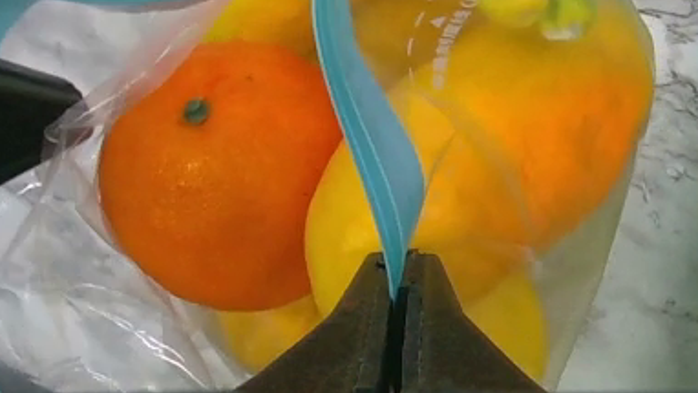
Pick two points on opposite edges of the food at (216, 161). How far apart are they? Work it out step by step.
Actual span ≈ 6.8 cm
Edge pixels: (188, 298), (242, 41)
Span in the image = √((242 - 188)² + (298 - 41)²) = 263 px
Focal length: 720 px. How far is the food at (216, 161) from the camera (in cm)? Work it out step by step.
Distance = focal length × actual span / span in the image = 720 × 6.8 / 263 = 18.6 cm
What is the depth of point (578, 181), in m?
0.187
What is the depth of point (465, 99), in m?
0.173
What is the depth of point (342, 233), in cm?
15.7
